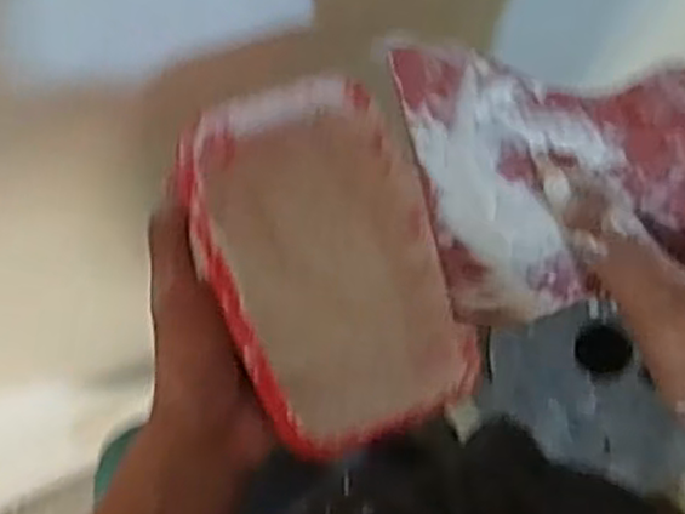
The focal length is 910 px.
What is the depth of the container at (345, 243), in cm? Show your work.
Opposite edges: (249, 95), (396, 429)
Actual size ≈ 17.1 cm
Size in pixels = √((396 − 249)² + (429 − 95)²) = 365 px
Depth = focal length × actual size ÷ size in pixels = 910 × 17.1 ÷ 365 = 42.6 cm
